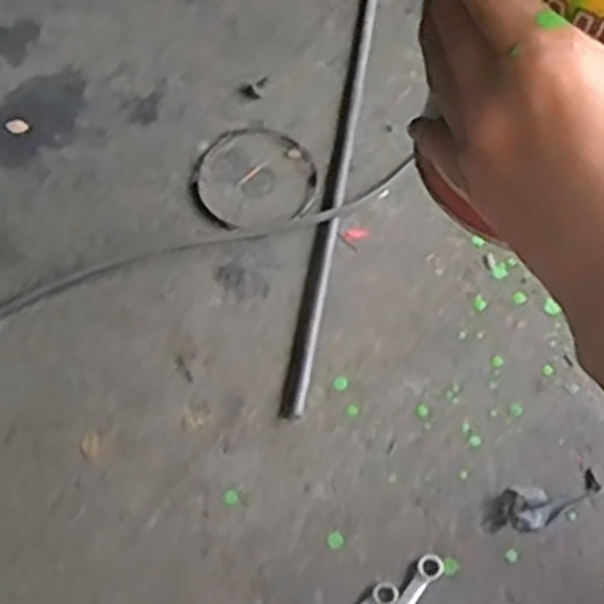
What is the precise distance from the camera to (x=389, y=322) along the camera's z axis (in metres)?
0.697

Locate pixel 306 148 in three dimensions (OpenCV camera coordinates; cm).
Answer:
(0.3, -12.5, 77.9)

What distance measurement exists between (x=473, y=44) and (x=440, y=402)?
1.318 feet

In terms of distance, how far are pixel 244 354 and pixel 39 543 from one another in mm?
198

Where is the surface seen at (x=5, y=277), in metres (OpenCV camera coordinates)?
(-0.225, -0.019, 0.715)

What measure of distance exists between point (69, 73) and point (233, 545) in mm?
437

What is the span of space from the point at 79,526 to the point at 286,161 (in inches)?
13.17

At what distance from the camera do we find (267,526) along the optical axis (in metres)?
0.627

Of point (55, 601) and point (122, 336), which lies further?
point (122, 336)

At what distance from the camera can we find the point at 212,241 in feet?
2.424

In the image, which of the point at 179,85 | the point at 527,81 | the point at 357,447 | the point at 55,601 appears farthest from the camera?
the point at 179,85

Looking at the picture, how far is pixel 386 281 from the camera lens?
71.2cm

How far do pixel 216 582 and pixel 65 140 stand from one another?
388mm

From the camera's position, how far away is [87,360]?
690 mm

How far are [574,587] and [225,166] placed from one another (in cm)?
41.9

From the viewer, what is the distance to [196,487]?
0.639 metres

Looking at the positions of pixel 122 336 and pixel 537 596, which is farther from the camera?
pixel 122 336

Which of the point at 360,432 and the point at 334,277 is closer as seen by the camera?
the point at 360,432

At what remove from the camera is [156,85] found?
815 millimetres

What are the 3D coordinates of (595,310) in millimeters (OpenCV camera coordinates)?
(93, 3, 297)

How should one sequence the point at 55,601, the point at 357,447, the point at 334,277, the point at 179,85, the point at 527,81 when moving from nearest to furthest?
the point at 527,81 < the point at 55,601 < the point at 357,447 < the point at 334,277 < the point at 179,85

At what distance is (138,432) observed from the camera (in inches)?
25.84

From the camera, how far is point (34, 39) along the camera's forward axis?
2.768ft
